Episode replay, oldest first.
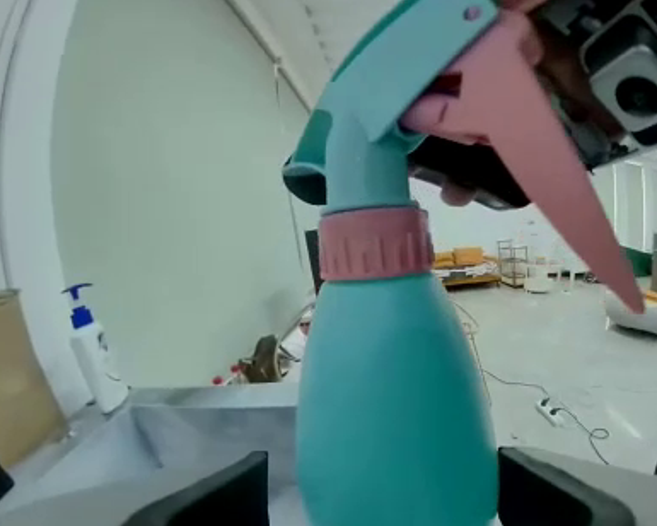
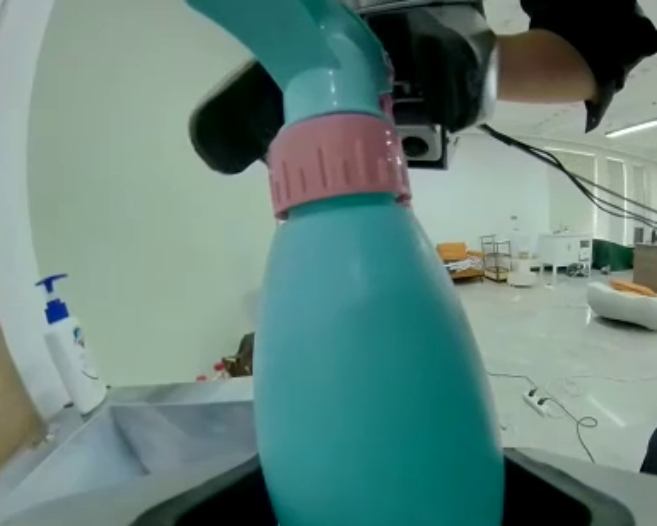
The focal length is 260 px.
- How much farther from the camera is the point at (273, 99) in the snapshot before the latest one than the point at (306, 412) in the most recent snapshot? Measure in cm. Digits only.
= 198.1
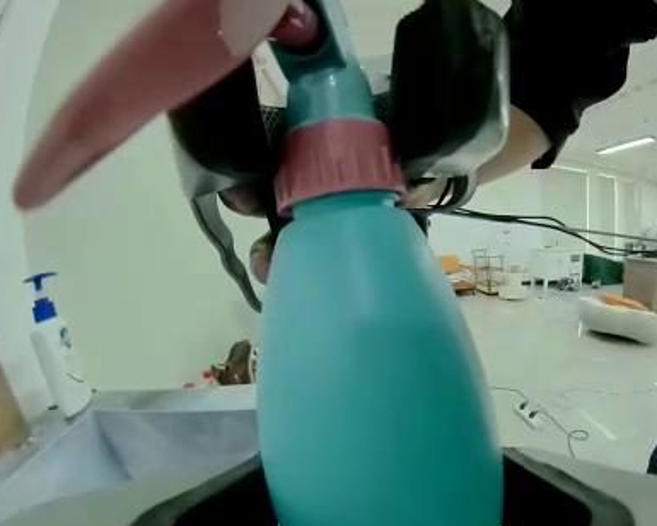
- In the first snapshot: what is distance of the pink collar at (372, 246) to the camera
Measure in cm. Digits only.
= 7.1
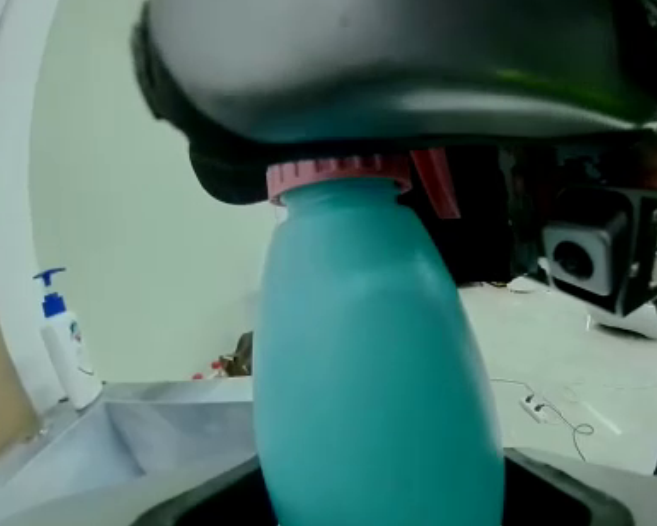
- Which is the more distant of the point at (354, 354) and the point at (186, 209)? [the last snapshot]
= point at (186, 209)
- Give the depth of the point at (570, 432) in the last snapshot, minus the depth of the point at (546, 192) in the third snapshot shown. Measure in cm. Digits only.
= -336.8
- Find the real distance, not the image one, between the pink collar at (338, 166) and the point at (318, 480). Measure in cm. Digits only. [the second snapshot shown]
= 8.9
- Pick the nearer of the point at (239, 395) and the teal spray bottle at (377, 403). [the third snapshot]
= teal spray bottle at (377, 403)
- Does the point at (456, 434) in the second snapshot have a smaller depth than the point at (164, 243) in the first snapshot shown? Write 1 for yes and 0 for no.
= 1
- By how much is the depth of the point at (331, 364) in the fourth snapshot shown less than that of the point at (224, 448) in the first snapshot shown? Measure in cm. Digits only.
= 20.8
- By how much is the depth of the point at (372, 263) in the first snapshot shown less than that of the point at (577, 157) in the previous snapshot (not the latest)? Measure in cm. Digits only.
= 378.6
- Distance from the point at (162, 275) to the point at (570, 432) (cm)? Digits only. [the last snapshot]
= 179.9
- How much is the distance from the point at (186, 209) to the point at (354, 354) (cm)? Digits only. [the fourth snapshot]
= 119.2
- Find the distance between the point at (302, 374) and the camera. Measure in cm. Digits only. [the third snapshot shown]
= 6.2
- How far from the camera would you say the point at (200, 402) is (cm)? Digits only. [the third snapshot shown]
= 24.5
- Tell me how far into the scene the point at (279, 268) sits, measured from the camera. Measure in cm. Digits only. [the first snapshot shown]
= 184.6
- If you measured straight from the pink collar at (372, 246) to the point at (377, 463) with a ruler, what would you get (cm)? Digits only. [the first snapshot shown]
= 5.9
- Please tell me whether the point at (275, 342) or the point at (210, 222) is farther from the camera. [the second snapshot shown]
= point at (210, 222)
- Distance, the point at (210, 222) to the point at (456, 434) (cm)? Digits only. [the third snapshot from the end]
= 136.6
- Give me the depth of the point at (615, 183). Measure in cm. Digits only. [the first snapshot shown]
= 317.3
